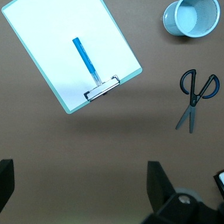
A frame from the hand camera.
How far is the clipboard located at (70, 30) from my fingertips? 43.5 cm
